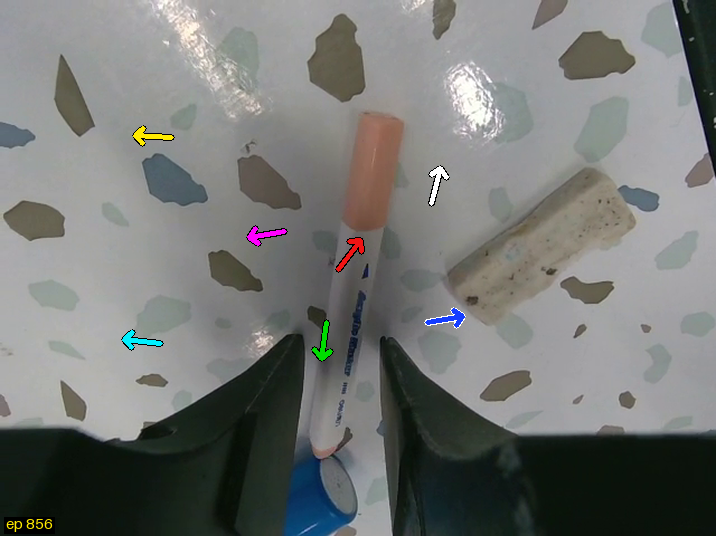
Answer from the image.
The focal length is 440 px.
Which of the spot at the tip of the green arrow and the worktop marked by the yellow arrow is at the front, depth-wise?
the worktop marked by the yellow arrow
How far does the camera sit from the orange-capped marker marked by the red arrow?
13 centimetres
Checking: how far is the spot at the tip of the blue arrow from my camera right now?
15 centimetres
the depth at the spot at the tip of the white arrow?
13 centimetres
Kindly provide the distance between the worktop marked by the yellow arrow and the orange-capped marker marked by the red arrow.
7 centimetres
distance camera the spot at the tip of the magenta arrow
13 centimetres
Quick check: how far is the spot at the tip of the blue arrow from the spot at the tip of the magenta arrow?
8 centimetres
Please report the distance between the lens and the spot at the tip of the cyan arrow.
14 centimetres
